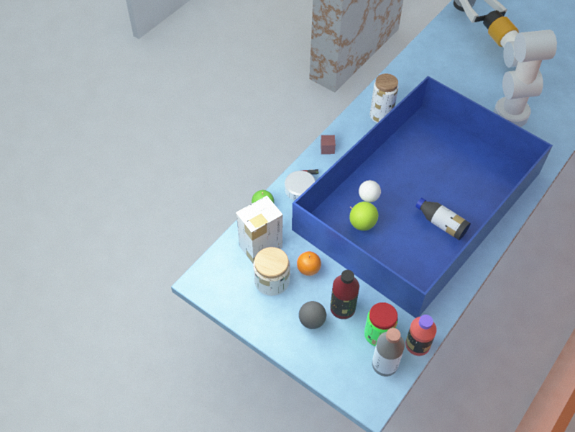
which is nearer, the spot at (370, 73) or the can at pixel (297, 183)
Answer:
The can at pixel (297, 183)
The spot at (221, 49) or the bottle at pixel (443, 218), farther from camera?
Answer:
The spot at (221, 49)
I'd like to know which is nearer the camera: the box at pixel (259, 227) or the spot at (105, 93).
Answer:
The box at pixel (259, 227)
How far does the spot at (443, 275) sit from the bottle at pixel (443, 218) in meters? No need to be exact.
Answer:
Approx. 0.2m
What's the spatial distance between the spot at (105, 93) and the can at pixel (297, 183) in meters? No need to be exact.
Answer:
Approx. 1.5m
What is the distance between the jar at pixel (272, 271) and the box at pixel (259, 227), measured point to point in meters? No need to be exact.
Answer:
Approx. 0.1m
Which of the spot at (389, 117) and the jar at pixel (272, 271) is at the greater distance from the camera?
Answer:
The spot at (389, 117)
